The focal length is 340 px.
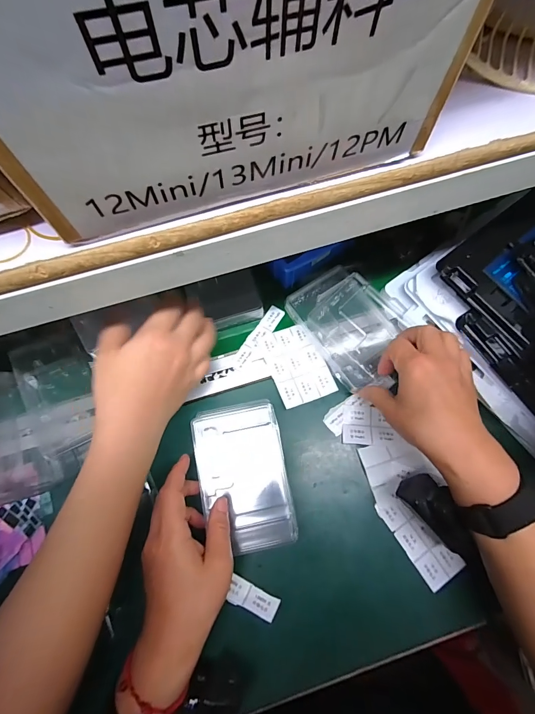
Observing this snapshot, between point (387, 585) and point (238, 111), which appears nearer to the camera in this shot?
point (238, 111)

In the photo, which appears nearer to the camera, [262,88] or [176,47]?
[176,47]

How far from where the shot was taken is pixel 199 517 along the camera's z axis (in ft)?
1.14

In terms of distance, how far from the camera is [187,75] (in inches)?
5.09

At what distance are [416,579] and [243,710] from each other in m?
0.20

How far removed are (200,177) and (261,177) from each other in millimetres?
34

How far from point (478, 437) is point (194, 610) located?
0.870 ft

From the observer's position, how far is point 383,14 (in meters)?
0.13

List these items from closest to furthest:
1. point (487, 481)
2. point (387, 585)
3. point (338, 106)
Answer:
1. point (338, 106)
2. point (487, 481)
3. point (387, 585)

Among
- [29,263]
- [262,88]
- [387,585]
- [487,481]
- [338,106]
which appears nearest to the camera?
[262,88]

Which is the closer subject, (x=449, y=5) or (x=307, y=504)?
(x=449, y=5)

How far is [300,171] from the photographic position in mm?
193

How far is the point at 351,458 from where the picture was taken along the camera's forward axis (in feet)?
1.25

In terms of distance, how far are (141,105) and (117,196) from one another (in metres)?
0.05

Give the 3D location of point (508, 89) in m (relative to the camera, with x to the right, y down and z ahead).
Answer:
(0.162, -0.179, 0.231)

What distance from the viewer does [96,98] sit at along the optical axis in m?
0.13

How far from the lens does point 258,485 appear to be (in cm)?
40.2

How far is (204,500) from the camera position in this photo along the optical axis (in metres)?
0.33

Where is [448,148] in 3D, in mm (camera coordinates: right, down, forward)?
(114, -132, 217)

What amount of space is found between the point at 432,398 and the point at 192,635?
0.27 meters

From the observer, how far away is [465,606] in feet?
1.10

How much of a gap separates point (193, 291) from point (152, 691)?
0.37 metres

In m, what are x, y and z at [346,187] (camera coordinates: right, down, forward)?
(0.049, -0.105, 0.214)
